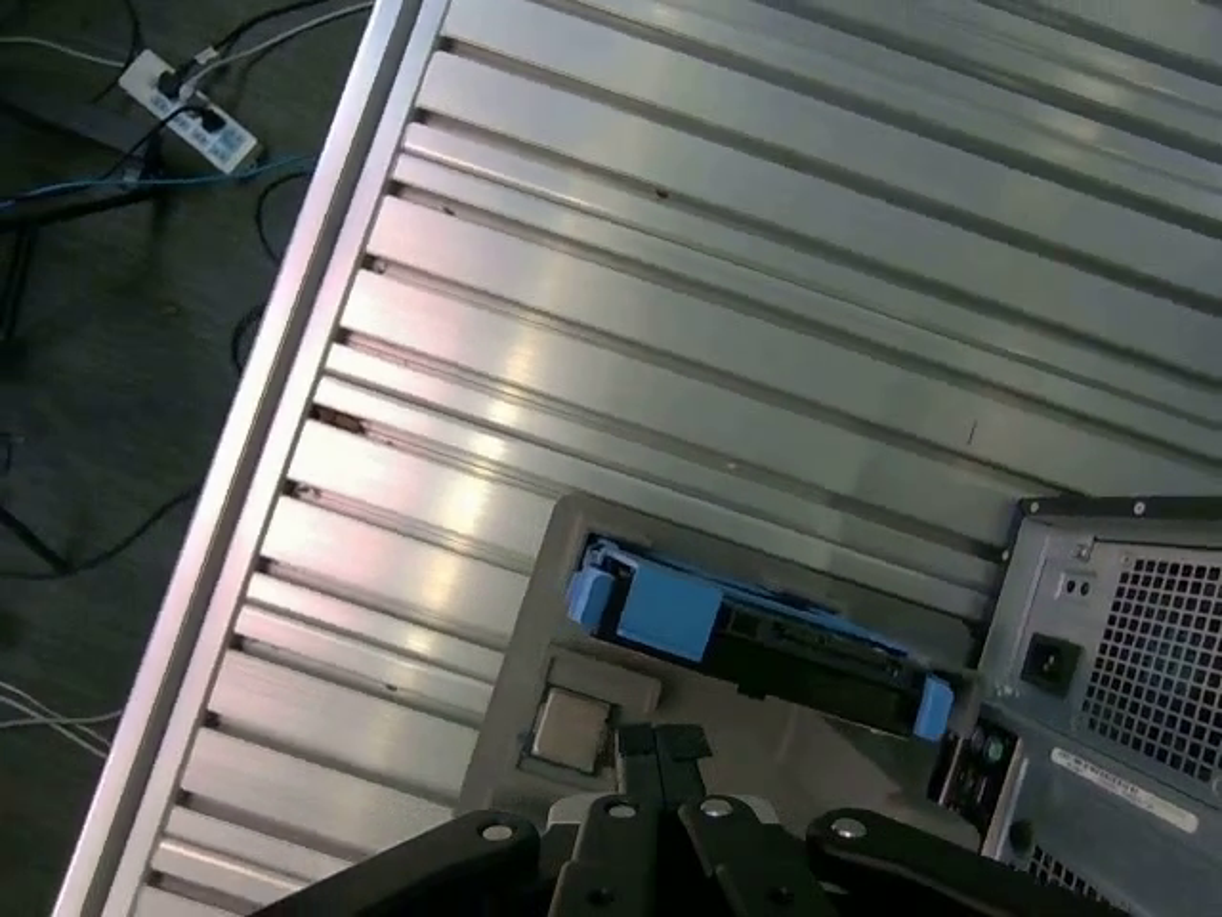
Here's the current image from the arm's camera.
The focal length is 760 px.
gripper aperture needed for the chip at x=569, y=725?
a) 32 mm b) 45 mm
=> a
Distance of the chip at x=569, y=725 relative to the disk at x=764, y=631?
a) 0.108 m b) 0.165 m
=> b
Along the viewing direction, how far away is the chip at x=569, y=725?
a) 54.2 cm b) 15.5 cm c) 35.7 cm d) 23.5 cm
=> c
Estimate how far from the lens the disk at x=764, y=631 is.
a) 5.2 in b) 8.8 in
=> b
